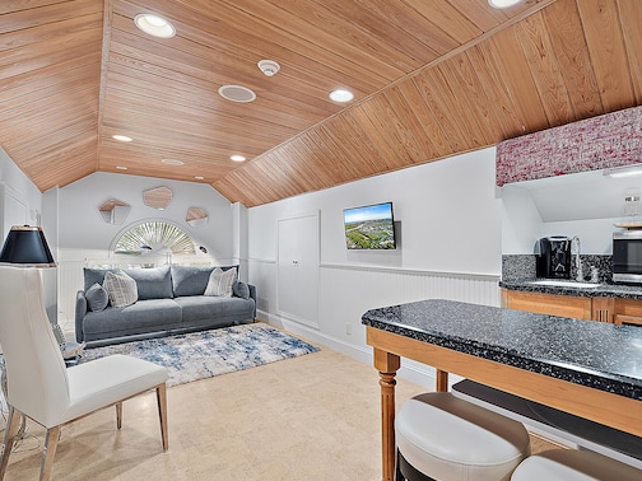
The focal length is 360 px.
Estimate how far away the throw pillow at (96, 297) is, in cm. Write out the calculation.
Edge pixels: (97, 283), (97, 311)
Real span ~ 36.2 cm
Apparent span = 311 - 283 = 28 px
Distance = focal length * real span / apparent span = 360 * 36.2 / 28 = 465.4 cm
